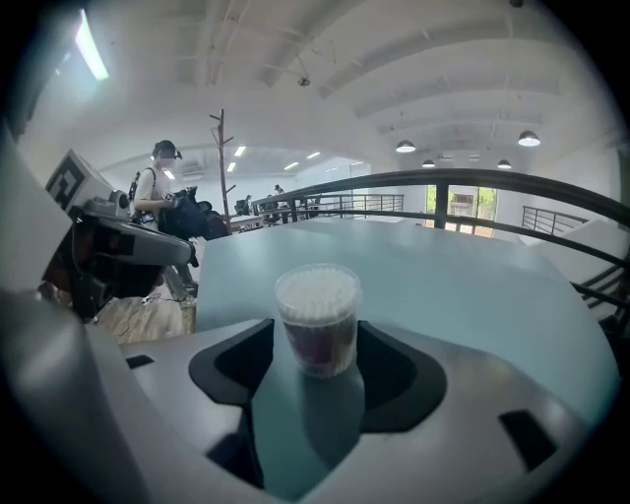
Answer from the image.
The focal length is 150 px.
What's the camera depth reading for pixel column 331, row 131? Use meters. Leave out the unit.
3.56
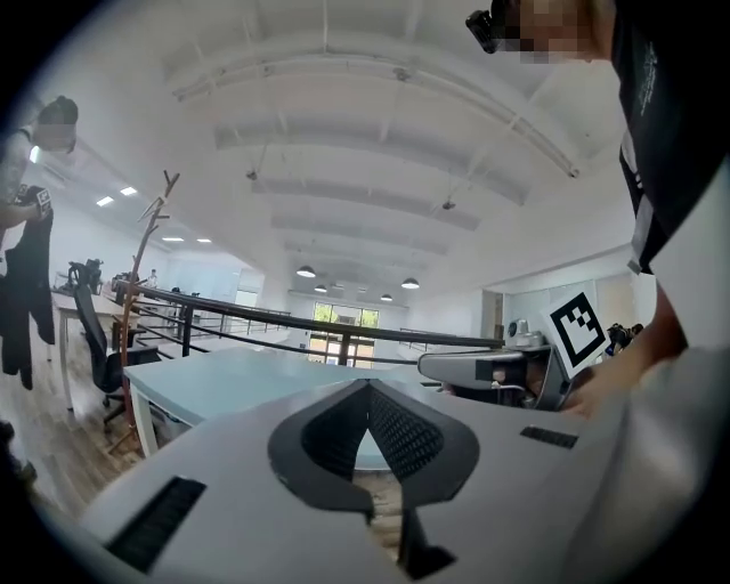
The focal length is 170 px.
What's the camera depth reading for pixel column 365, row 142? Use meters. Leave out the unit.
2.26
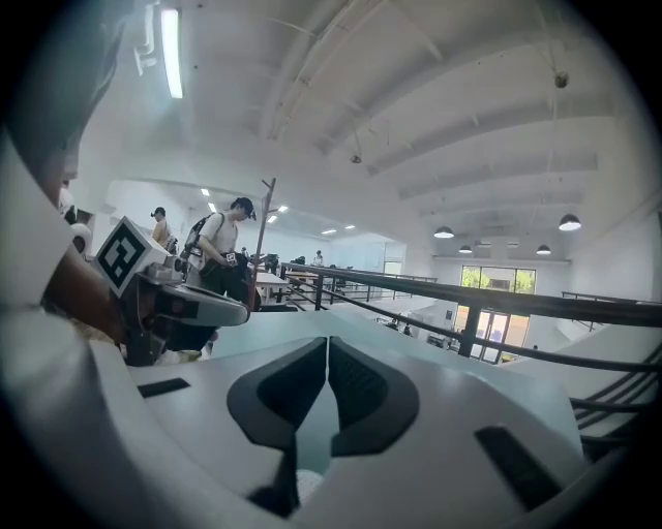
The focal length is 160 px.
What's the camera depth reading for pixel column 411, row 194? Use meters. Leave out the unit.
4.44
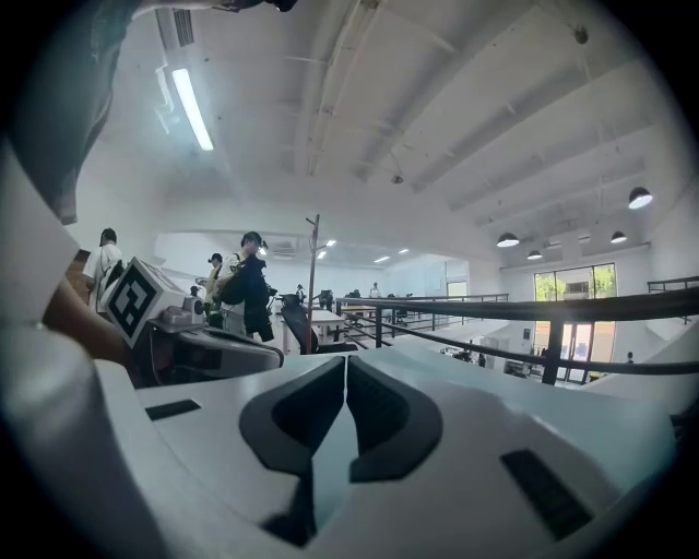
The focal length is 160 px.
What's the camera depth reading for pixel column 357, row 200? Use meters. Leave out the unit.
3.58
